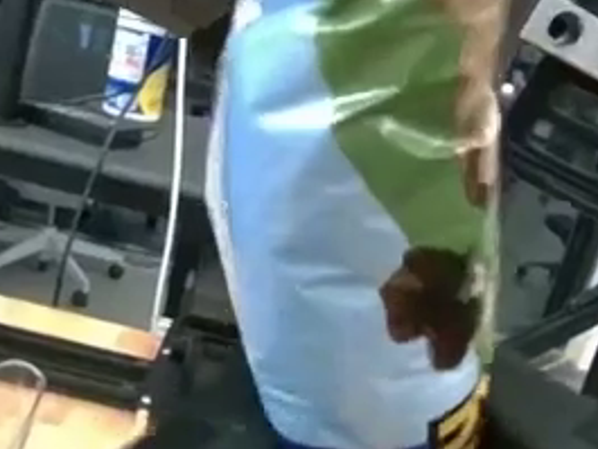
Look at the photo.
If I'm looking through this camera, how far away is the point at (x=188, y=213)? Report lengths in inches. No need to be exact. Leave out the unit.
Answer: 38
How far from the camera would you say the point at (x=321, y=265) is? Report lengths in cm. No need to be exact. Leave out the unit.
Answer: 7
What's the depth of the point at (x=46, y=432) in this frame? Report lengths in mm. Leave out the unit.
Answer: 623
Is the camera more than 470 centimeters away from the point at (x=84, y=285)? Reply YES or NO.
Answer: NO
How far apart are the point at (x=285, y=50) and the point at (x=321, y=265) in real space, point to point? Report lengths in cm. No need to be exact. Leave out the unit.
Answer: 2
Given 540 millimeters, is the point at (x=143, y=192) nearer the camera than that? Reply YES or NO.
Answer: NO
